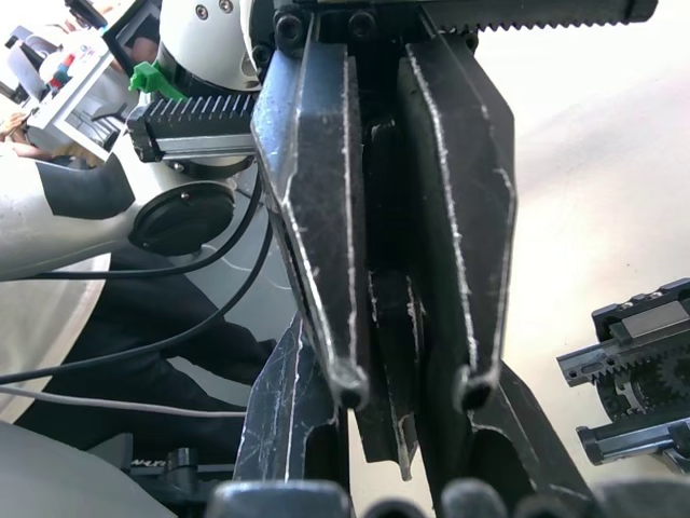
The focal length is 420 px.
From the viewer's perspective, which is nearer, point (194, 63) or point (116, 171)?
point (194, 63)

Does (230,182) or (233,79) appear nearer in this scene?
(233,79)

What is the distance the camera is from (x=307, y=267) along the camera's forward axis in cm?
5.4

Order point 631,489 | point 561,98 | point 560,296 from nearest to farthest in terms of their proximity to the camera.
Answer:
point 631,489
point 560,296
point 561,98

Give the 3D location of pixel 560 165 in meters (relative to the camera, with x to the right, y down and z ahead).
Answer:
(0.136, -0.056, 0.269)

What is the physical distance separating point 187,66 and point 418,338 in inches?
6.38

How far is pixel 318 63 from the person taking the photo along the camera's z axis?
0.07 meters

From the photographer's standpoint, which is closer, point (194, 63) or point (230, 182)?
point (194, 63)

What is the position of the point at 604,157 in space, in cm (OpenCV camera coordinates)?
(15.6, -5.9, 25.5)

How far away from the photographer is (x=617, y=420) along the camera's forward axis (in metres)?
0.14

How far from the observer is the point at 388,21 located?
0.07m

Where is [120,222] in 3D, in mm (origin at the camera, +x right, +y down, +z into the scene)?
(-134, -18, 246)

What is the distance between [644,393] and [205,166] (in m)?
0.23

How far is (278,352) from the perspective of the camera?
0.07 meters

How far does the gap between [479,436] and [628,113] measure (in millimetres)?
275

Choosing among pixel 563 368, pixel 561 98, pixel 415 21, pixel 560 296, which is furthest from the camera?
pixel 561 98

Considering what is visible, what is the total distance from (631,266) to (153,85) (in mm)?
257

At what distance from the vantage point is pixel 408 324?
0.235ft

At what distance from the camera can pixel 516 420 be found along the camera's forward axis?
0.210 feet

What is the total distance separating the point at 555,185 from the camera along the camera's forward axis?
0.866 feet

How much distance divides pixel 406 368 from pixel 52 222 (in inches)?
9.44

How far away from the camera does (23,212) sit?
223 millimetres

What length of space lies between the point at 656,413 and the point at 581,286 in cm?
9.8
